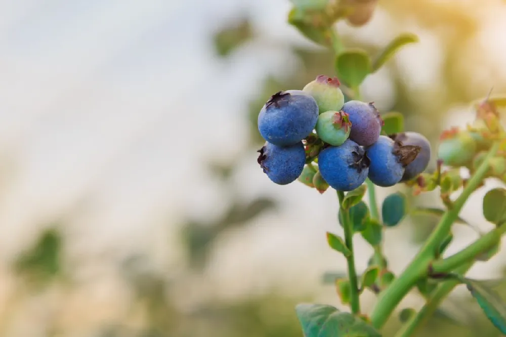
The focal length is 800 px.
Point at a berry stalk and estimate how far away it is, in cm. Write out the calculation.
Position in the image: (427, 249)
Edges: (374, 325), (498, 143)
Apparent span = sqrt((498 - 374)^2 + (325 - 143)^2) = 220 px
True span ≈ 6.2 cm
Depth = focal length * true span / apparent span = 800 * 6.2 / 220 = 22.5 cm
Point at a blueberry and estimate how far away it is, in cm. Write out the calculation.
Position in the image: (288, 117)
Edges: (261, 135), (314, 99)
Apparent span = sqrt((314 - 261)^2 + (135 - 99)^2) = 64 px
True span ≈ 1.5 cm
Depth = focal length * true span / apparent span = 800 * 1.5 / 64 = 18.8 cm
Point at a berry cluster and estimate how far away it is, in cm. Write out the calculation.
Position in the image: (333, 141)
Edges: (259, 123), (427, 163)
Apparent span = sqrt((427 - 259)^2 + (163 - 123)^2) = 173 px
True span ≈ 4.2 cm
Depth = focal length * true span / apparent span = 800 * 4.2 / 173 = 19.4 cm
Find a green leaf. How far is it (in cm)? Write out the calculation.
Position in the image: (439, 215)
Edges: (413, 209), (479, 230)
Apparent span = sqrt((479 - 413)^2 + (230 - 209)^2) = 69 px
True span ≈ 2.2 cm
Depth = focal length * true span / apparent span = 800 * 2.2 / 69 = 25.5 cm
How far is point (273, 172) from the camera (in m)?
0.194
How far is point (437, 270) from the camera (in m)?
0.222
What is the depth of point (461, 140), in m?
0.237
